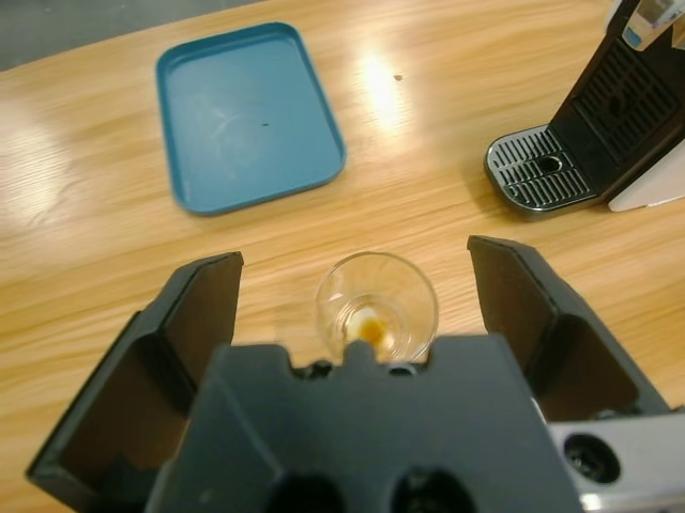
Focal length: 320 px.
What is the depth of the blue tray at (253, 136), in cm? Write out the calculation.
Physical size ~ 17.1 cm
Edge pixels: (165, 137), (324, 97)
Size in the image = sqrt((324 - 165)**2 + (137 - 97)**2) = 164 px
Depth = focal length * physical size / size in the image = 320 * 17.1 / 164 = 33.4 cm
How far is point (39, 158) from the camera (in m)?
0.331
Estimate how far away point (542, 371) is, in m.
0.082
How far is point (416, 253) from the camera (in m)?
0.280
